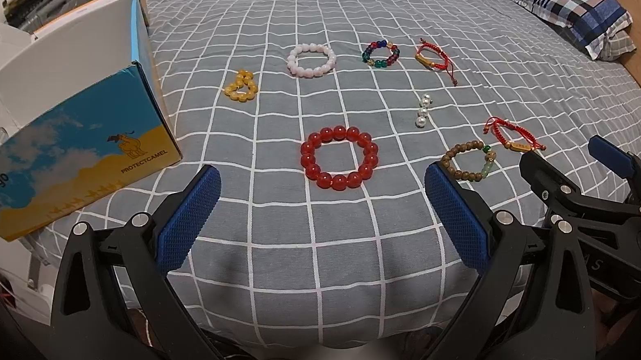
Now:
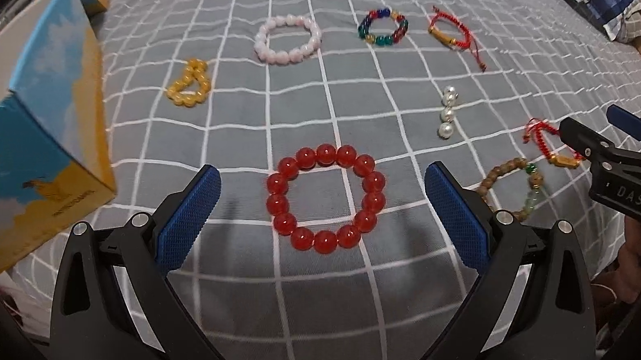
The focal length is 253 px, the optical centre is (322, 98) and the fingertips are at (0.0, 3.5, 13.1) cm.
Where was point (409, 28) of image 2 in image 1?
[400, 55]
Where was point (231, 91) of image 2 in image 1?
[272, 92]
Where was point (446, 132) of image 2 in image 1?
[421, 123]
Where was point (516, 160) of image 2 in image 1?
[474, 142]
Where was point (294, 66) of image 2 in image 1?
[316, 79]
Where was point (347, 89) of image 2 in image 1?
[354, 94]
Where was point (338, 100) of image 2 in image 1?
[348, 101]
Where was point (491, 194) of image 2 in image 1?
[453, 161]
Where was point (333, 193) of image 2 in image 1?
[344, 157]
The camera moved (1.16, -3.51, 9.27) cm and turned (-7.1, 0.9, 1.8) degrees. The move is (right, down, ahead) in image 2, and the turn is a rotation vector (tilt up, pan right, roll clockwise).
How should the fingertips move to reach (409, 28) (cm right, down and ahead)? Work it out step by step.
Same point in image 1: (400, 55)
Lens distortion: too large to triangulate
Estimated depth ≈ 26.9 cm
Right of the camera ≈ 10.0 cm
Down from the camera ≈ -8.1 cm
From the fingertips = (right, down, depth) − fingertips = (10.0, -8.1, 26.9) − (0.0, 3.5, 13.1) = (10.0, -11.6, 13.8) cm
If I closed now, would that point be between the fingertips? no
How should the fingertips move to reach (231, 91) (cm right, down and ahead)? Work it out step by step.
Same point in image 1: (272, 92)
Lens distortion: too large to triangulate
Estimated depth ≈ 20.1 cm
Right of the camera ≈ -7.6 cm
Down from the camera ≈ -0.6 cm
From the fingertips = (right, down, depth) − fingertips = (-7.6, -0.6, 20.1) − (0.0, 3.5, 13.1) = (-7.6, -4.1, 7.0) cm
If I closed now, would that point be between the fingertips? no
